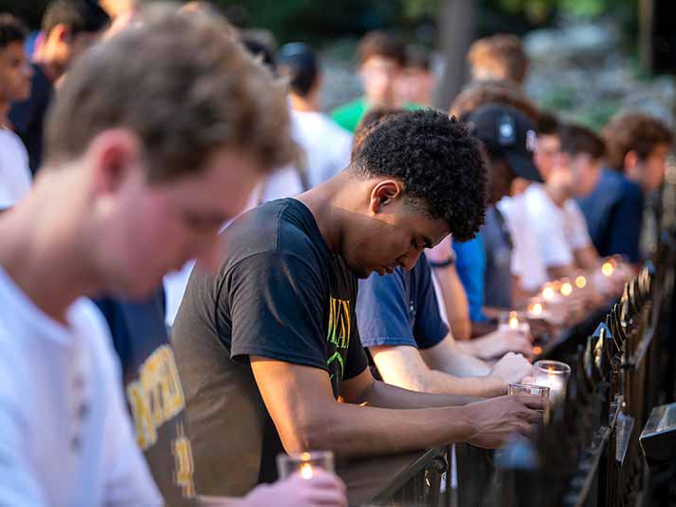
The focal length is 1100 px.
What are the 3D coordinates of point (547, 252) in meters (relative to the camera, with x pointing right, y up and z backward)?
(1.49, 0.01, -7.84)

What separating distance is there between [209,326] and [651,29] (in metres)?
8.56

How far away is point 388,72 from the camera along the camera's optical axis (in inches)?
363

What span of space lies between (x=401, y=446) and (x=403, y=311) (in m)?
0.78

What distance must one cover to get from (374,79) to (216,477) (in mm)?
6653

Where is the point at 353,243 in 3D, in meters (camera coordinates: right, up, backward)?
(0.04, 0.03, -3.15)

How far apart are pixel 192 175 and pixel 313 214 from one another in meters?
1.60

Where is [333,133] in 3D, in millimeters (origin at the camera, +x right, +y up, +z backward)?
(-31, 790, -7250)

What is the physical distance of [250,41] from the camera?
7049mm

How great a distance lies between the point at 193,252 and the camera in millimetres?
1605

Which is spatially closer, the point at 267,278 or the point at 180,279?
the point at 267,278

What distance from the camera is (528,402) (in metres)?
3.18

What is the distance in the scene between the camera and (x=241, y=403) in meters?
3.03

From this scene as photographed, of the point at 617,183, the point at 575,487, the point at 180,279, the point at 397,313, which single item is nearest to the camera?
the point at 575,487

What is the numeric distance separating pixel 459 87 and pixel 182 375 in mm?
18095

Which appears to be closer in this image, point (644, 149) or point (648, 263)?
point (648, 263)

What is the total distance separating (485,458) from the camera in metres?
4.18

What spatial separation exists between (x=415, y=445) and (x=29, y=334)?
174cm

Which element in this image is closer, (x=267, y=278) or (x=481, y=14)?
(x=267, y=278)

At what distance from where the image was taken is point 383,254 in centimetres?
316

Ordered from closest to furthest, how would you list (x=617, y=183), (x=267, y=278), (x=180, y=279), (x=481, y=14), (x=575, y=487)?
(x=575, y=487) → (x=267, y=278) → (x=180, y=279) → (x=617, y=183) → (x=481, y=14)

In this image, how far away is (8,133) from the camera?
5170 millimetres

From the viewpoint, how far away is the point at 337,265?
3.15 m
